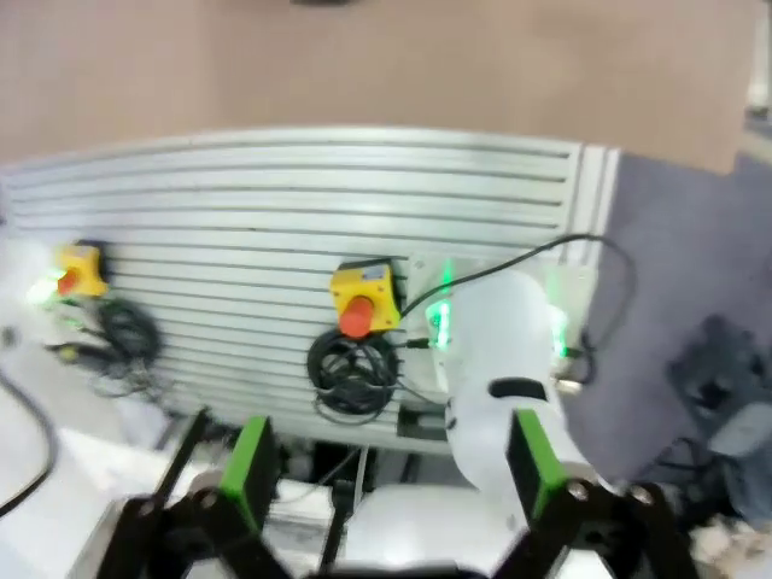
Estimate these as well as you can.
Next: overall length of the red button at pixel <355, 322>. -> 5.0 cm
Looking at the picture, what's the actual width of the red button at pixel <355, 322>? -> 3.3 cm
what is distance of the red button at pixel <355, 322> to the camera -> 50.4 cm
